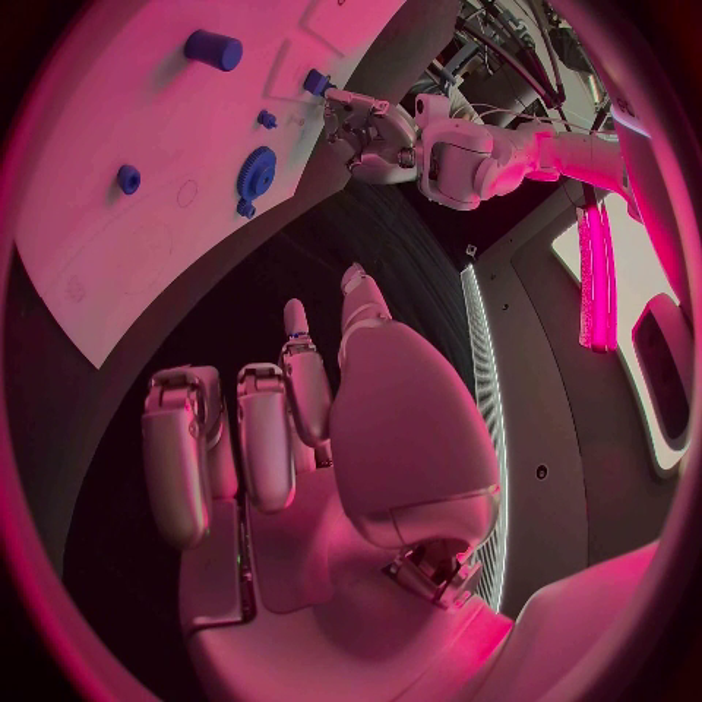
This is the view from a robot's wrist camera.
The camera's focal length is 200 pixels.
lens-to-pixel (208, 209) distance = 164 mm.
depth at pixel (487, 389) = 1344 mm.
which farther pixel (489, 296) vs pixel (499, 419) = Pixel (489, 296).
pixel (193, 208)-to-pixel (481, 334) depth gap = 1567 mm.
3D distance between pixel (489, 296) and pixel (274, 168) = 2443 mm.
pixel (274, 168) camera distance = 196 mm.
